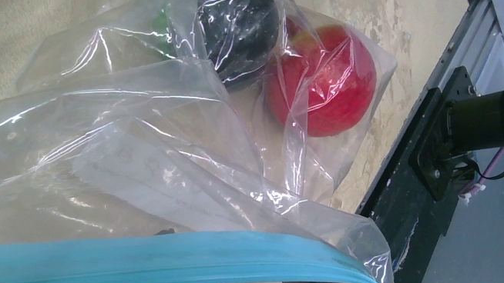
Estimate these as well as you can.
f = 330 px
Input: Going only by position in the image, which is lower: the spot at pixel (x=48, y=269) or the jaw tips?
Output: In the image, the spot at pixel (x=48, y=269) appears lower than the jaw tips.
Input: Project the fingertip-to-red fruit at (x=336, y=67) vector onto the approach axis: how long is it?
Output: Still 11.5 centimetres.
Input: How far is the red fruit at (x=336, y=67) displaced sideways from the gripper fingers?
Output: That's 6.6 centimetres right.
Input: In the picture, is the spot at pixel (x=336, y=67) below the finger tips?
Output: No.
